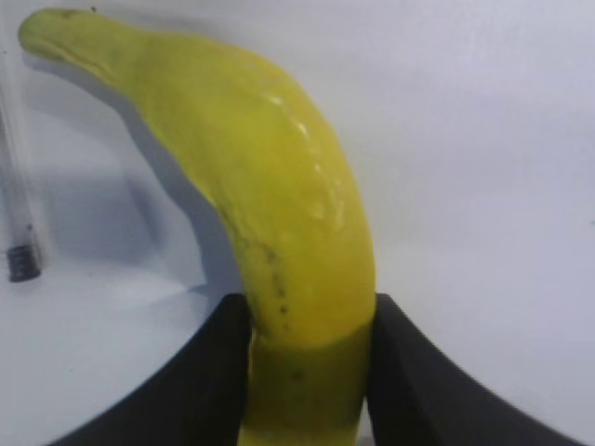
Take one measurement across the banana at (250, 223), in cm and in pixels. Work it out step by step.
Physical size: about 10.0 cm
Endpoints: (146, 30), (358, 423)
Size in the image = sqrt((358 - 146)^2 + (423 - 30)^2) = 447 px
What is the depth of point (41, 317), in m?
0.136
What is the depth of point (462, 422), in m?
0.066
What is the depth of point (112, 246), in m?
0.132
